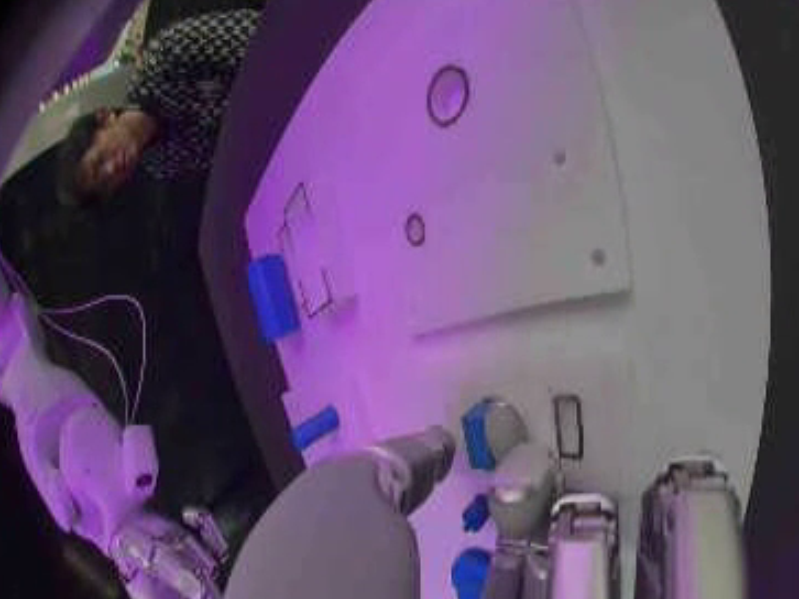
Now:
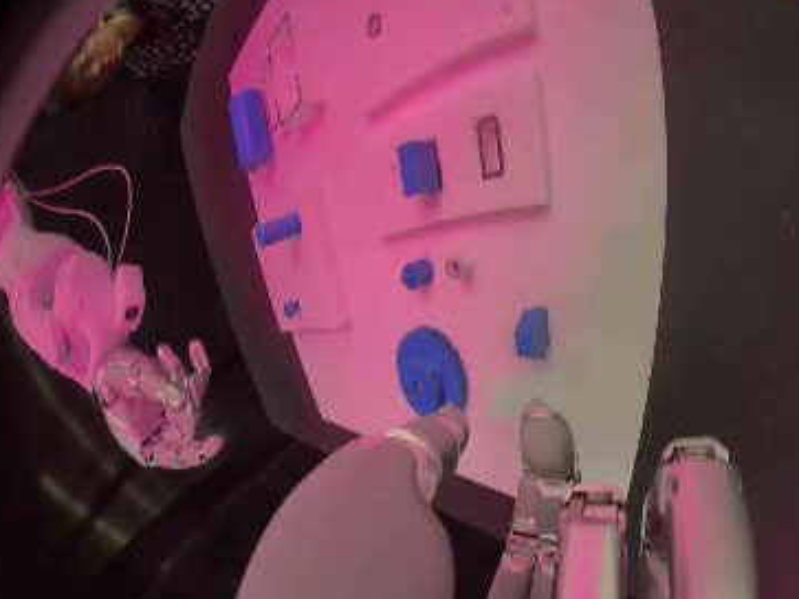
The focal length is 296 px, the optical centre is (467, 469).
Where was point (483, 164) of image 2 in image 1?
[559, 441]
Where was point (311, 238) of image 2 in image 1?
[352, 437]
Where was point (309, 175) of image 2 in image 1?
[345, 370]
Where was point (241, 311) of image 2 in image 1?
[272, 450]
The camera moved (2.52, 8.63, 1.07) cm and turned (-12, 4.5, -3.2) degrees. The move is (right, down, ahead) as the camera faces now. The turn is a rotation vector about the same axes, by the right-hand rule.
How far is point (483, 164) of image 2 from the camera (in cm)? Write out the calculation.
Same point in image 1: (559, 441)
Lens distortion: small
Corrected for the turn = (559, 441) rotated by (12, -4.5, 3.2) degrees = (540, 382)
Parallax in y = 382 - 164 = 218 px
Pixels from centre = 382 - 469 = -87 px
Depth = (focal length * move down - pixels from centre * move ahead) / parallax = (296 * 8.63 - (-87) * 1.07) / 218 = (2554.48 - (-93.09)) / 218 = 2647.57 / 218 = 12.1 cm
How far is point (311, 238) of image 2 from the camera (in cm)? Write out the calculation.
Same point in image 1: (352, 437)
Lens distortion: too large to triangulate
Depth by eye: about 20.5 cm
